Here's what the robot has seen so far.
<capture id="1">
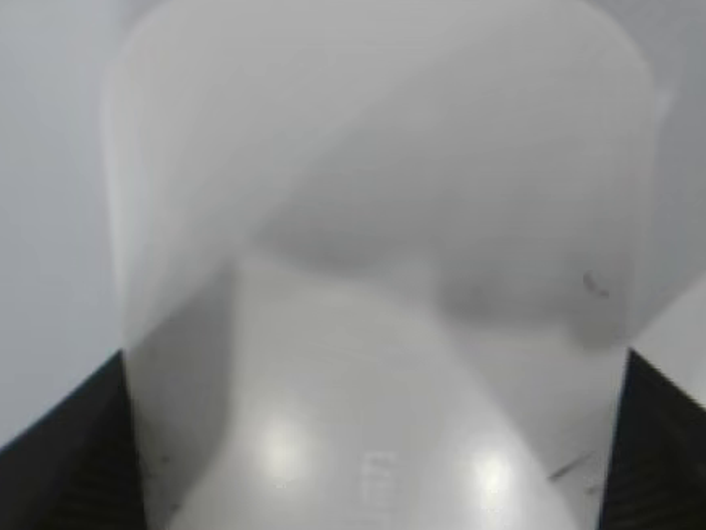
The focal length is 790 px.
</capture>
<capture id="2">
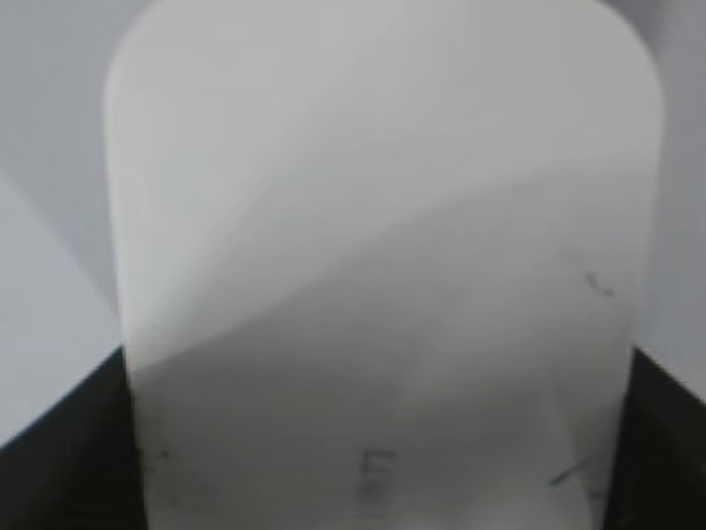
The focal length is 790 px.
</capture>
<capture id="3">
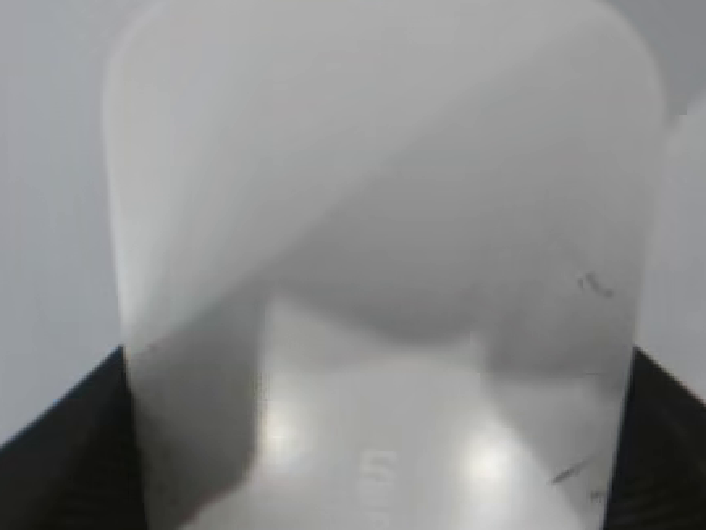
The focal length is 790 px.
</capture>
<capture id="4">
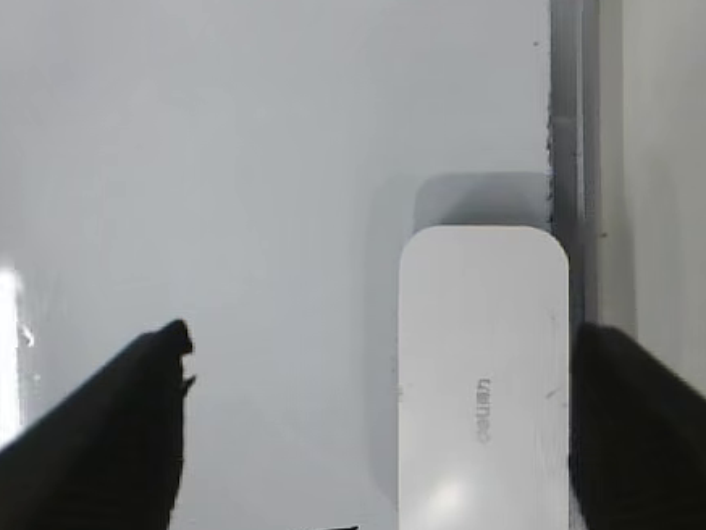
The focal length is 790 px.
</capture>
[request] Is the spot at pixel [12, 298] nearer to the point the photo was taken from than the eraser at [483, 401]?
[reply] no
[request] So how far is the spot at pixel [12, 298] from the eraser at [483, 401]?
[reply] 20.2 centimeters
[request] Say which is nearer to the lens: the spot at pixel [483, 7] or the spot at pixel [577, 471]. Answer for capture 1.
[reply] the spot at pixel [483, 7]
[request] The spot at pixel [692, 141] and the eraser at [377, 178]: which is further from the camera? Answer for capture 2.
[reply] the spot at pixel [692, 141]
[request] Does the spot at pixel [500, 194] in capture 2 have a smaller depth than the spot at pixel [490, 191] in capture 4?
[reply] yes
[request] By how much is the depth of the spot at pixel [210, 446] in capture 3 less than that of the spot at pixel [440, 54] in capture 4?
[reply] 20.3 centimeters
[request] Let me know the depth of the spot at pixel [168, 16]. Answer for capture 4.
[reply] 32.1 centimeters
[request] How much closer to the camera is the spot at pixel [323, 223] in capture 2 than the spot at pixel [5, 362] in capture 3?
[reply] 10.0 centimeters
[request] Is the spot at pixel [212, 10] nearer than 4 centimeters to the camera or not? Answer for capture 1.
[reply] no
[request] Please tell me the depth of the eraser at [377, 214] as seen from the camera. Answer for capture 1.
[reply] 8.9 centimeters
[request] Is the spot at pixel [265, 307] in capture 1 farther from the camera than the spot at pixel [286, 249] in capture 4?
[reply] no
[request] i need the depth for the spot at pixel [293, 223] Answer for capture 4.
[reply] 32.2 centimeters
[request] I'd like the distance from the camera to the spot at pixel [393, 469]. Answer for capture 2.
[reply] 10.2 centimeters
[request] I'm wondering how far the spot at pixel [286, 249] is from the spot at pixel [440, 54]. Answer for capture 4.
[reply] 10.0 centimeters
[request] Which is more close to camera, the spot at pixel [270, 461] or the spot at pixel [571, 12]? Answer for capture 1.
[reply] the spot at pixel [571, 12]
